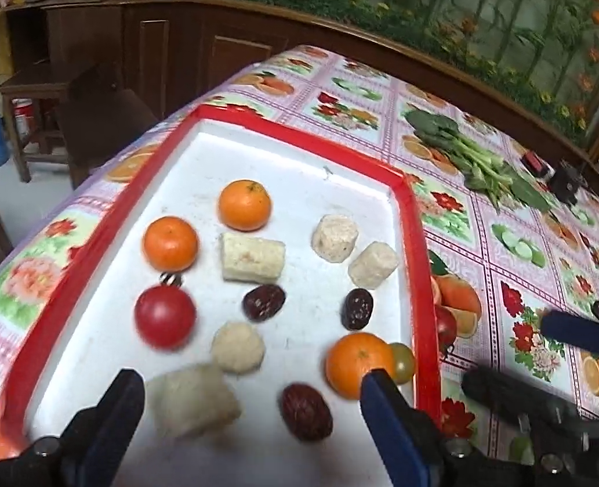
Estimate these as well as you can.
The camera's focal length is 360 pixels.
- the dark red date at (306, 411) depth estimate (inches): 6.0
- which farther the small green fruit at (402, 361) vs the pale cut stalk chunk at (195, 401): small green fruit
- the point at (222, 417) vs the point at (181, 20) nearer: point at (222, 417)
